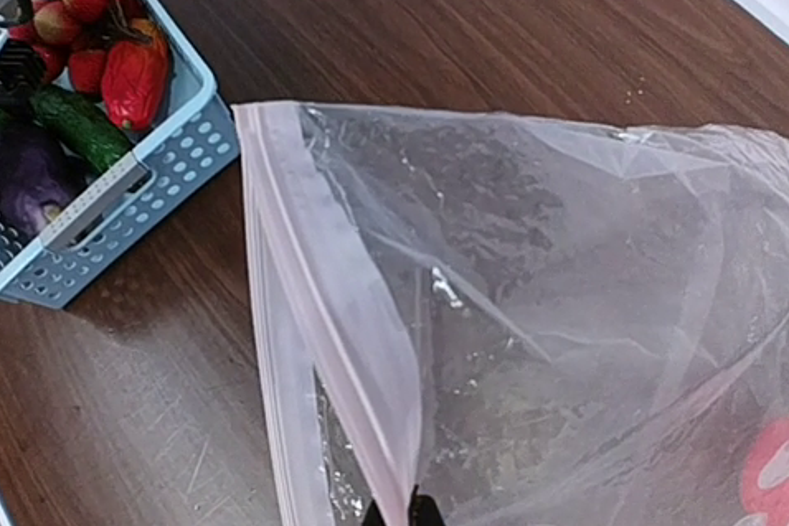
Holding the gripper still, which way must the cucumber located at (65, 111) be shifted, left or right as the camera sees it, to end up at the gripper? right
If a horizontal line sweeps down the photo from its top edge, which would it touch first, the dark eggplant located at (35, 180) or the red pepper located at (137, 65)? the red pepper
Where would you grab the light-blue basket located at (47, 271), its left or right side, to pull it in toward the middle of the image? right
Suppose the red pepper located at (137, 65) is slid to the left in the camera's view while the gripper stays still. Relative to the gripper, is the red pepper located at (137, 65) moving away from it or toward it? away from it
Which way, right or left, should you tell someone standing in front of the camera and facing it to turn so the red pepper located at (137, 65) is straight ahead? right
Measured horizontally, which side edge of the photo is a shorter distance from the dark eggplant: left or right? left
